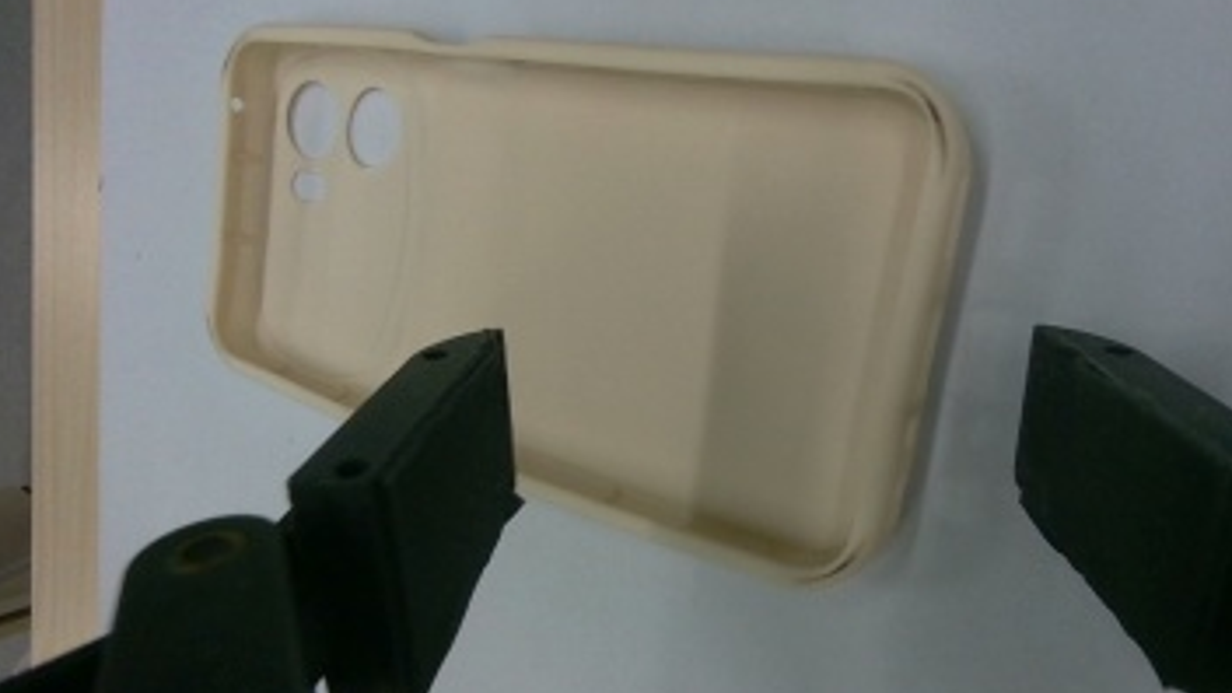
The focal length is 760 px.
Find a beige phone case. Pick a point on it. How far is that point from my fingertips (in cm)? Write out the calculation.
Where the fingertips would meet: pixel (770, 372), depth ≈ 11.4 cm
Beige phone case: pixel (673, 208), depth ≈ 13.4 cm
Forward = object depth − fingertip depth = 13.4 − 11.4 = 2.0 cm
Right of the fingertips ≈ -1.5 cm
Down from the fingertips ≈ -2.8 cm
Total distance = √(forward² + right² + down²) = √(2.0² + (-1.5)² + (-2.8)²) = 3.8 cm
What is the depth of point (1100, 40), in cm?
10.4
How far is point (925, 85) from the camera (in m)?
0.11
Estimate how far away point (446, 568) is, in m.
0.08
